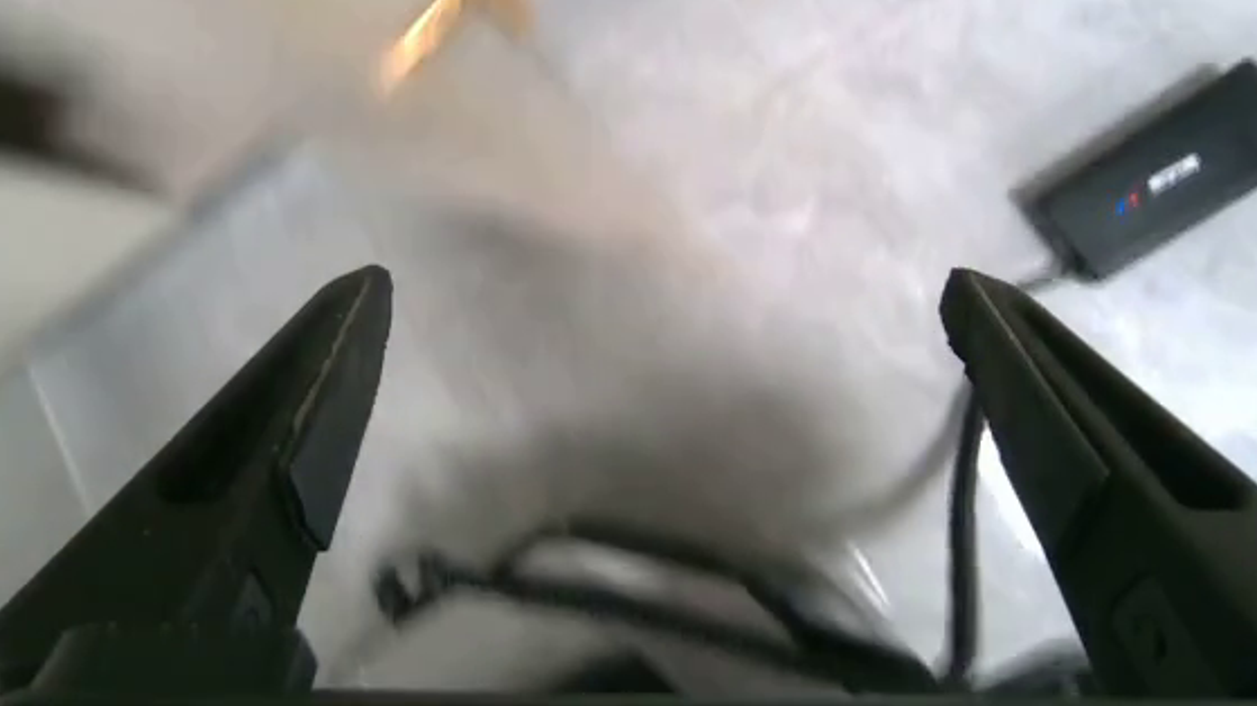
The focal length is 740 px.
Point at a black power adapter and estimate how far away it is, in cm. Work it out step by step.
Position in the image: (1233, 136)
Edge pixels: (1165, 110), (1222, 206)
Size in the image = √((1222 − 1165)² + (206 − 110)²) = 112 px
Actual size ≈ 9.2 cm
Depth = focal length × actual size ÷ size in the image = 740 × 9.2 ÷ 112 = 60.8 cm
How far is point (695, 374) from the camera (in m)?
0.76
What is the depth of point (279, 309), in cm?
88.1
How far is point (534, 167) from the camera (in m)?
0.80
